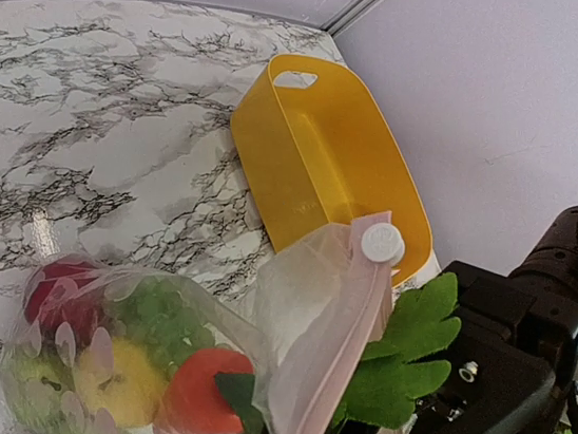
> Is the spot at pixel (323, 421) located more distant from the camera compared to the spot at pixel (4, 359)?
Nope.
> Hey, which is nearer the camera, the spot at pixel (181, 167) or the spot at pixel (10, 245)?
The spot at pixel (10, 245).
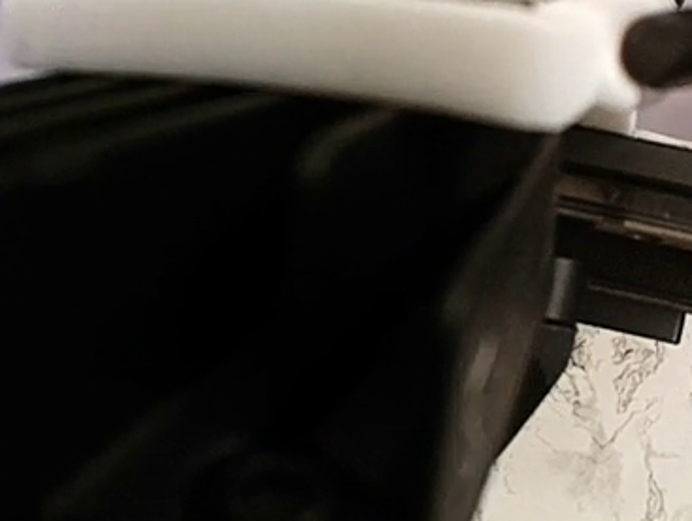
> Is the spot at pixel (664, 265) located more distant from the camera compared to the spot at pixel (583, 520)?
Nope.
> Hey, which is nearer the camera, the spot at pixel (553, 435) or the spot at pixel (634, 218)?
The spot at pixel (634, 218).
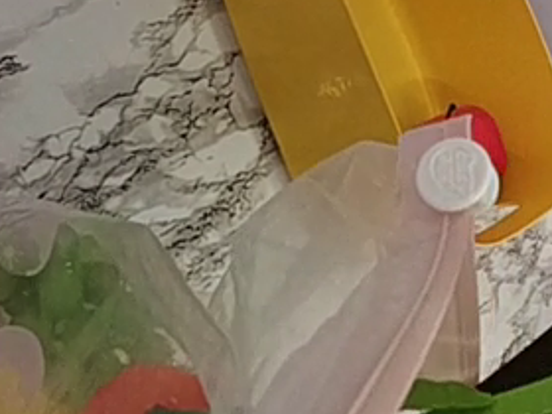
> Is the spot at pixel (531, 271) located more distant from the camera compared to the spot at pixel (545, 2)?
Nope.
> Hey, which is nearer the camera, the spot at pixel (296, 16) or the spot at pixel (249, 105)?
The spot at pixel (296, 16).
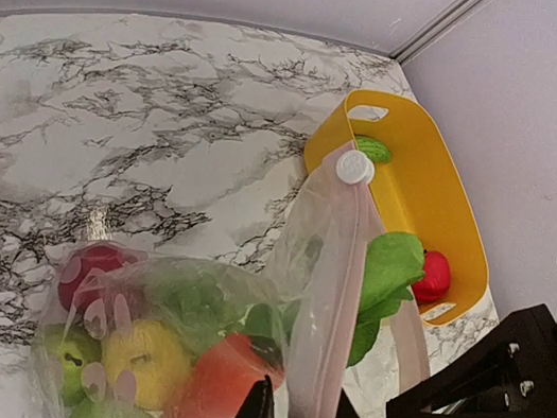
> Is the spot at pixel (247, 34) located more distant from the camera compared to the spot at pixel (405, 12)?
Nope.
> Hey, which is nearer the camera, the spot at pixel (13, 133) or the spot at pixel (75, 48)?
The spot at pixel (13, 133).
